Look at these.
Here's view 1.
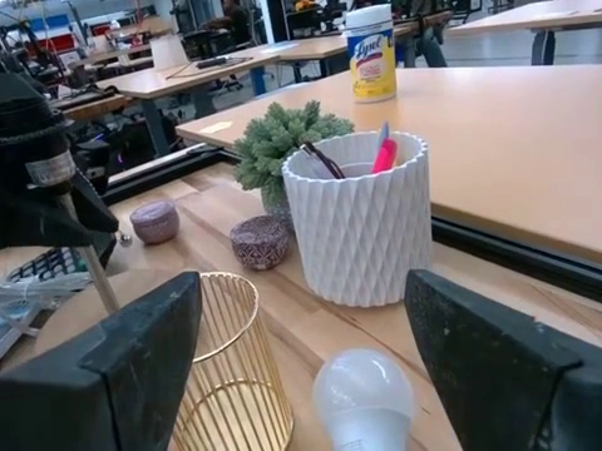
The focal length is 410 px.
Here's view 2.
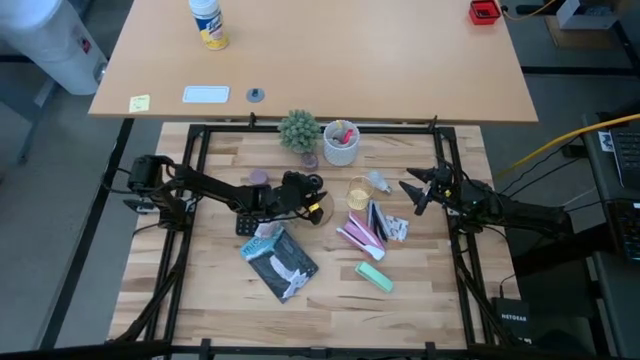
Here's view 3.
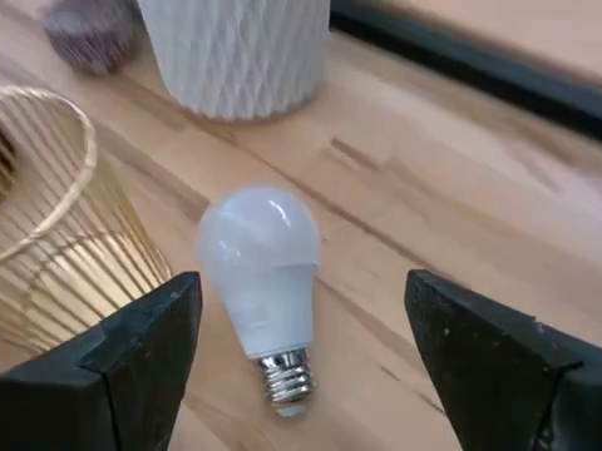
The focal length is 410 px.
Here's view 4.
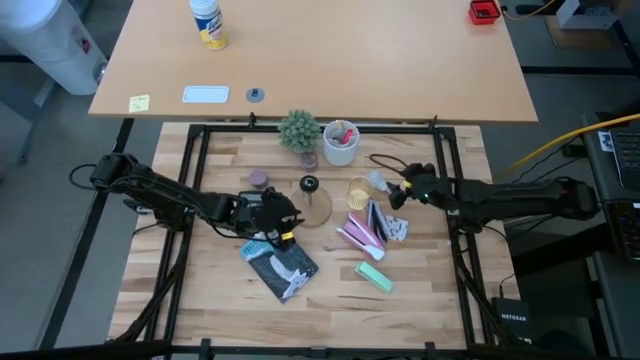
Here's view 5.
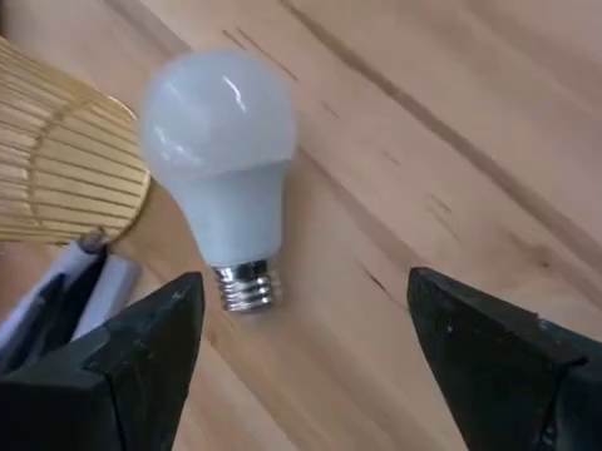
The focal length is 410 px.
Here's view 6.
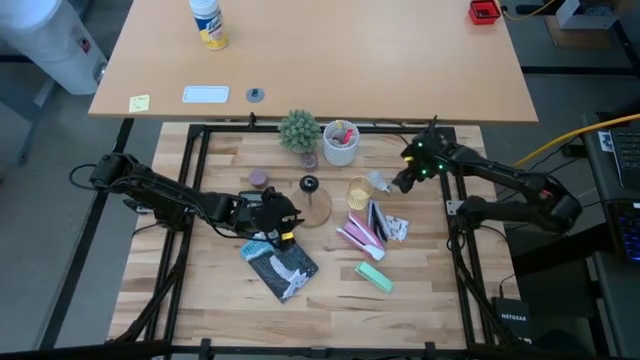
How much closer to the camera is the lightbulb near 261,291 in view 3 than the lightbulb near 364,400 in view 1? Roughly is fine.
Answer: 54 mm.
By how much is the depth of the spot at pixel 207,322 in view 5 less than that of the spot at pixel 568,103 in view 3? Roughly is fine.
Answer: 101 mm.
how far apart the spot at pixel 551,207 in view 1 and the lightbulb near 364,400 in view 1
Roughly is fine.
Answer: 318 mm.
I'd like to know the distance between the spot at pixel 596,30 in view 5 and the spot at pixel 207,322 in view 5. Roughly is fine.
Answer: 175 mm.
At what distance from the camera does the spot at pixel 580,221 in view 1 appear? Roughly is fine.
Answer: 394 mm.
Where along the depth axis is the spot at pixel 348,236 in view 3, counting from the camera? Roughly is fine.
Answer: 224 mm.
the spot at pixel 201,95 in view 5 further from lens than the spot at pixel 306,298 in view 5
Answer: Nope.
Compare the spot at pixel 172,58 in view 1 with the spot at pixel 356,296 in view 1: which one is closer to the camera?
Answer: The spot at pixel 356,296 in view 1.
